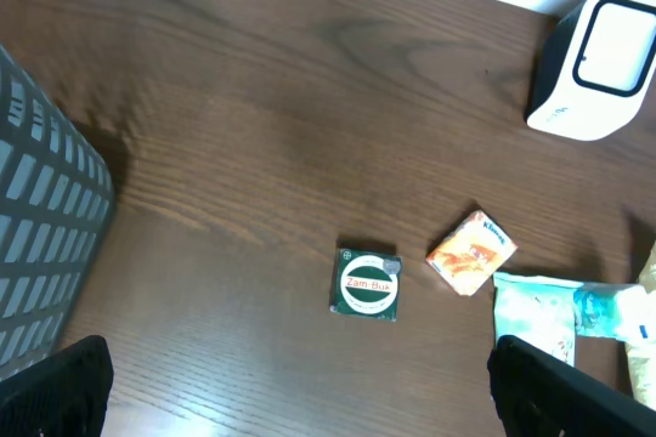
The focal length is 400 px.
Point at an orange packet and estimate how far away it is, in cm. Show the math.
Pixel: (476, 249)
Edge pixels: (445, 280), (499, 227)
Size in pixels = √((499 - 445)² + (280 - 227)²) = 76 px
Real size ≈ 7.5 cm
Depth = focal length · real size / size in pixels = 400 · 7.5 / 76 = 39.5 cm
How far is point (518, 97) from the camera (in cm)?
44.9
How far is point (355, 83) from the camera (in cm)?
44.0
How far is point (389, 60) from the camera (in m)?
0.446
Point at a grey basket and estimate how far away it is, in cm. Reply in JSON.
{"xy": [9, 194], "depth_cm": 21.3}
